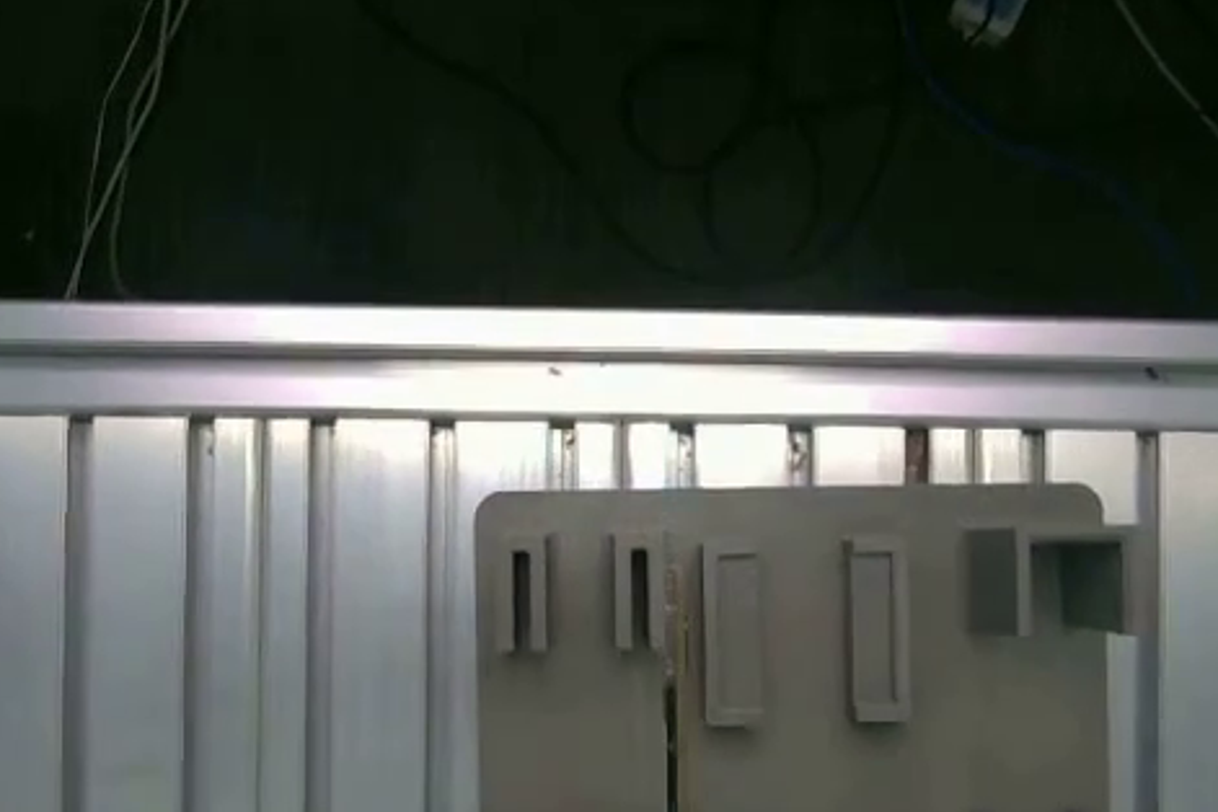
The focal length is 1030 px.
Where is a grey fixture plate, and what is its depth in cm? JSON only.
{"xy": [932, 797], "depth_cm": 33.4}
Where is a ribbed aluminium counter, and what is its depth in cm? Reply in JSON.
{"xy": [107, 671], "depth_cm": 33.7}
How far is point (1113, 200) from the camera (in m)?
1.190
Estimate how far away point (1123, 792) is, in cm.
34.5
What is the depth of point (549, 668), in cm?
33.2
